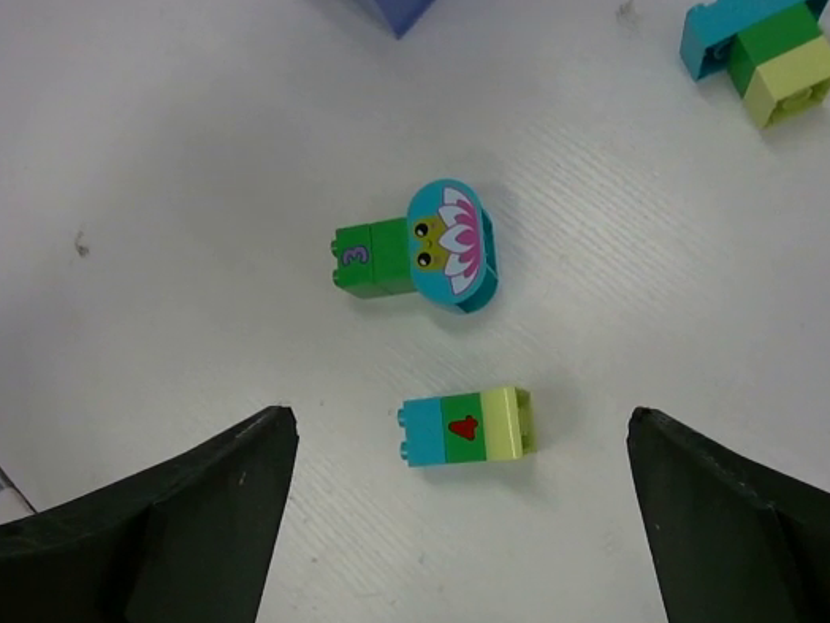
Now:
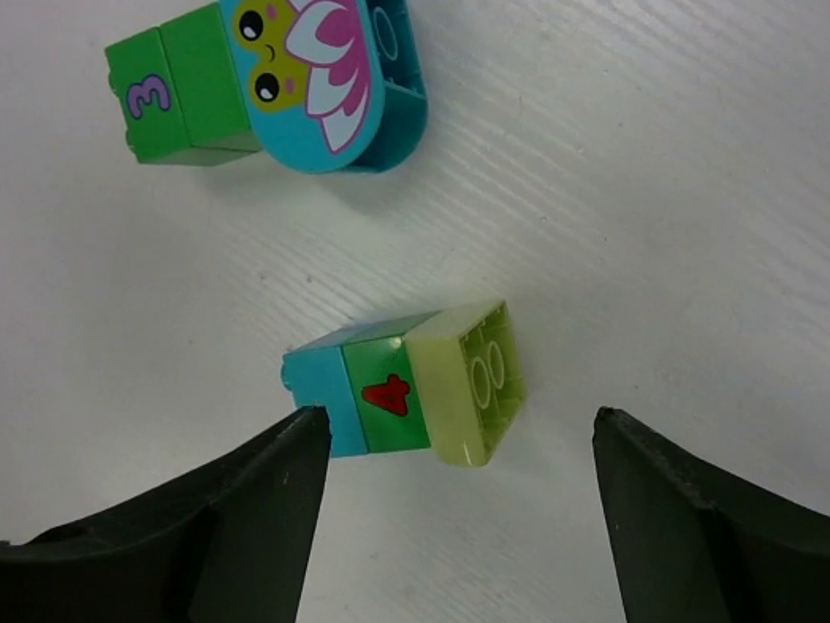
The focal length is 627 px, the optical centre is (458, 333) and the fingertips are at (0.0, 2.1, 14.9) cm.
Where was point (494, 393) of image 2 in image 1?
[524, 436]
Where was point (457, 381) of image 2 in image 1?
[510, 417]
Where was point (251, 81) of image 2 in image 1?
[415, 255]
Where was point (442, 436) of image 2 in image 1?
[495, 453]
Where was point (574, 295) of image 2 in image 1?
[569, 392]
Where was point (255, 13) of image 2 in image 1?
[425, 225]
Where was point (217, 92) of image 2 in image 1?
[395, 258]
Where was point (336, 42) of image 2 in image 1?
[465, 243]
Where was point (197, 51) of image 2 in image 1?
[388, 238]
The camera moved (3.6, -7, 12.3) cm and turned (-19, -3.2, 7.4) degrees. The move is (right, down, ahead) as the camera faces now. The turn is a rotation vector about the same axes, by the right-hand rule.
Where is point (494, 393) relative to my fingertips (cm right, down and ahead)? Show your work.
In image 1: (524, 436)
Lens distortion: small
Without the rotation = (524, 436) rotated by (19, 3.2, -7.4) degrees = (559, 215)
Parallax in y = 215 - 393 = -178 px
Pixels from centre = 215 - 333 = -118 px
Depth = (focal length * move down - pixels from centre * move ahead) / parallax = (627 * (-7) - (-118) * 12.3) / (-178) = (-4389 - (-1451.4)) / (-178) = -2937.6 / (-178) = 16.5 cm
Right of the camera = (x - centre x) * depth / focal length = (494 - 458) * 16.5 / 627 = 0.9 cm
Down from the camera = (y - centre y) * depth / focal length = (393 - 333) * 16.5 / 627 = 1.6 cm
Offset = (right, down, depth) - fingertips = (0.9, 1.6, 16.5) - (0.0, 2.1, 14.9) = (0.9, -0.5, 1.6) cm
If I closed now, would that point be between the fingertips? maybe
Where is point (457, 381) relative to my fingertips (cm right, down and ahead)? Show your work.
In image 1: (510, 417)
Lens distortion: small
Without the rotation = (510, 417) rotated by (19, 3.2, -7.4) degrees = (544, 197)
Parallax in y = 197 - 381 = -184 px
Pixels from centre = 197 - 333 = -136 px
Depth = (focal length * move down - pixels from centre * move ahead) / parallax = (627 * (-7) - (-136) * 12.3) / (-184) = (-4389 - (-1672.8)) / (-184) = -2716.2 / (-184) = 14.8 cm
Right of the camera = (x - centre x) * depth / focal length = (457 - 458) * 14.8 / 627 = 0.0 cm
Down from the camera = (y - centre y) * depth / focal length = (381 - 333) * 14.8 / 627 = 1.1 cm
Offset = (right, down, depth) - fingertips = (0.0, 1.1, 14.8) - (0.0, 2.1, 14.9) = (0.0, -1.0, -0.1) cm
If I closed now, would that point be between the fingertips? maybe
